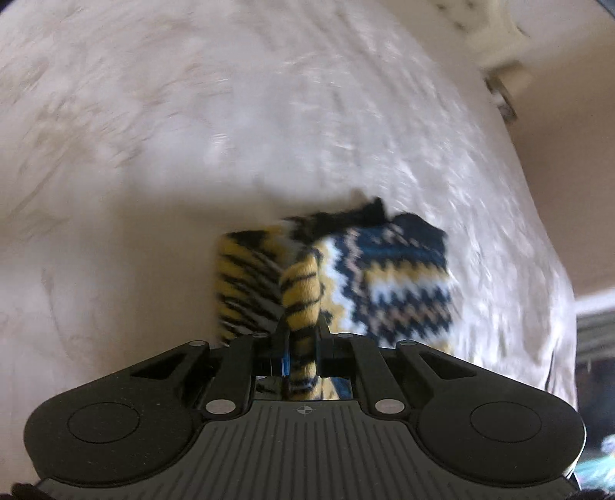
Please tell me the depth of point 245,410 as seen from the camera. about 0.060m
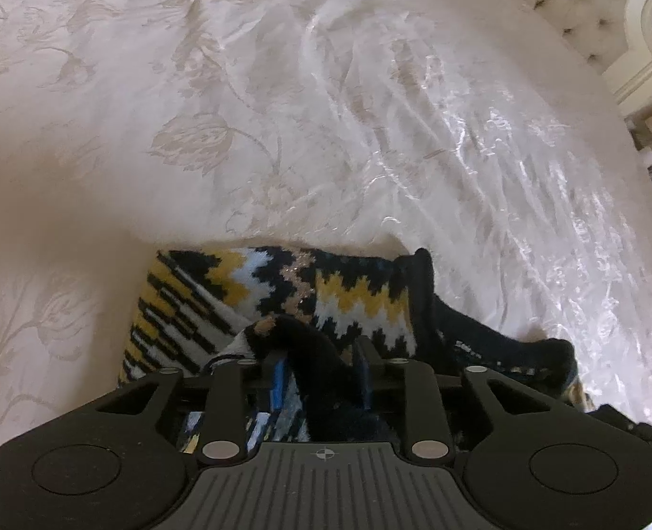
Please tell me the depth of point 325,312 as seen from the camera. about 0.187m
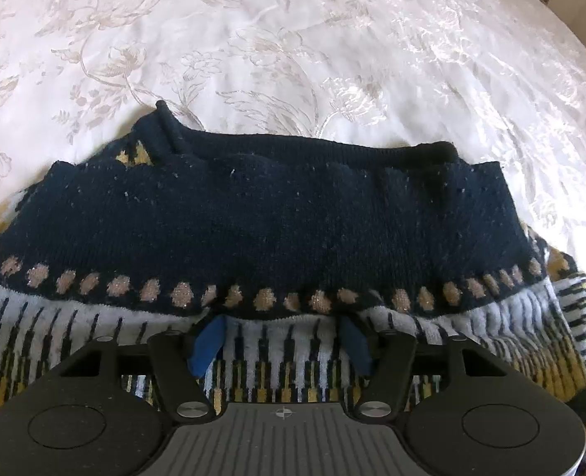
Please tell me the depth of point 357,207 as seen from the camera. about 0.159m
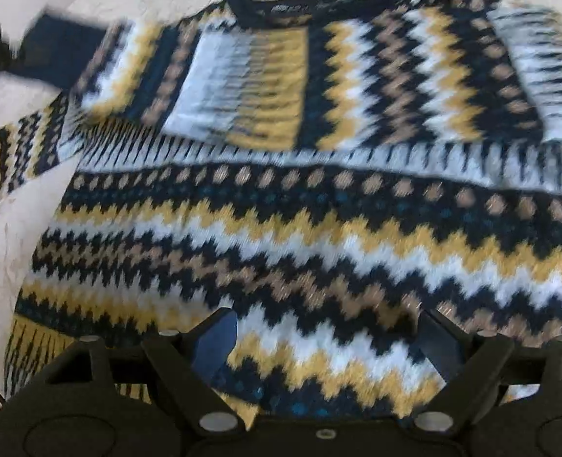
Please tell me the depth of point 224,199 as seen from the camera. about 0.223m
